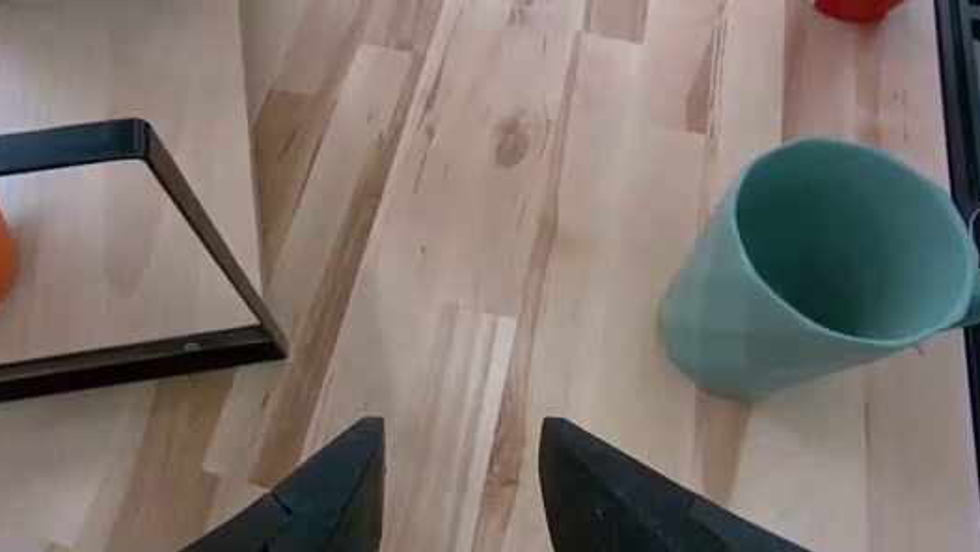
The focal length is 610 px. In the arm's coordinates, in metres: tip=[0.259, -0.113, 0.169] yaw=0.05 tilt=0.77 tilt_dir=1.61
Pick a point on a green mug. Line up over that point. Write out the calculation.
Green mug: at (831, 273)
Where the gripper would land: (436, 545)
Offset right in the image ≈ 0.184 m
Offset up in the image ≈ 0.114 m
Image right, in the arm's axes = (cos(yaw), sin(yaw)) = (cos(0.05), sin(0.05)) = (0.999, 0.050)
Image up, in the arm's axes = (-sin(yaw), cos(yaw)) = (-0.050, 0.999)
Move = offset right × image right + offset up × image up = 0.184 × (0.999, 0.050) + 0.114 × (-0.050, 0.999) = (0.178, 0.123) m
New position = tip + move = (0.259, -0.113) + (0.178, 0.123) = (0.437, 0.010) m
Length of the move = √(0.178² + 0.123²) = 0.216 m
Lined up to begin with (within 0.02 m)? 0.216 ≥ 0.02, so no
